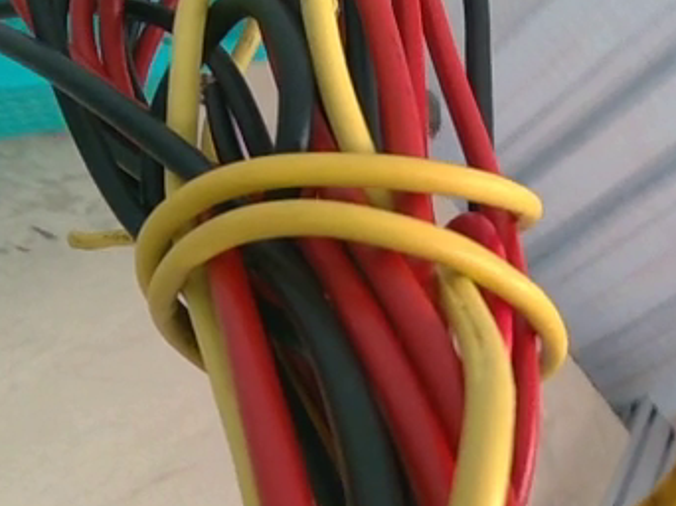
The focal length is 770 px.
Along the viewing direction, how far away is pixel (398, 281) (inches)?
~3.0 in.
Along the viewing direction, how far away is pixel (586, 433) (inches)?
~24.8 in.
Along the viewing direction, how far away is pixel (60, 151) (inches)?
~17.8 in.
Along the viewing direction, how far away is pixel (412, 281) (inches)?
~3.0 in.
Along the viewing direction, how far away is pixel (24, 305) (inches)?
~15.2 in.
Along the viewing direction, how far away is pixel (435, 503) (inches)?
~2.5 in.
